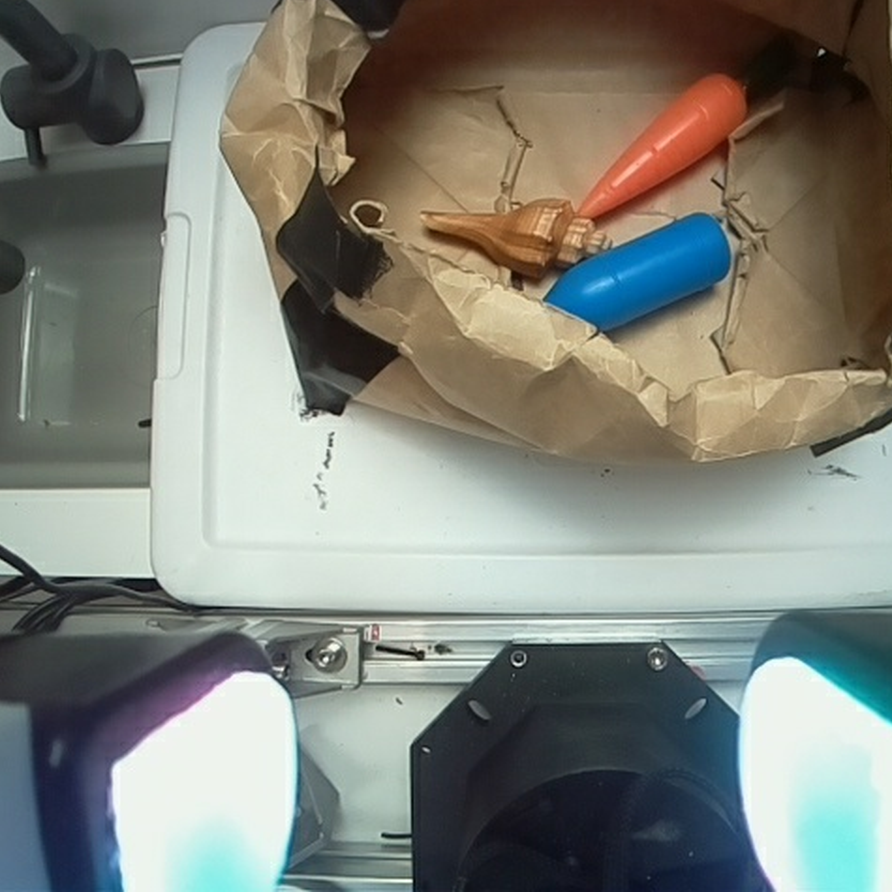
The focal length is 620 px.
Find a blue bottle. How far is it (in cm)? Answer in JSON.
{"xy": [648, 271], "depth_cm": 26.8}
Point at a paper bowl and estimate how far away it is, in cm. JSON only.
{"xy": [491, 346], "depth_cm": 18.2}
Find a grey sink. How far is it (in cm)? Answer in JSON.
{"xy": [36, 346], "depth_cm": 30.6}
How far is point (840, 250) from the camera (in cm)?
29.0
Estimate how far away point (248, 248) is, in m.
0.299
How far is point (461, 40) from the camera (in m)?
0.295
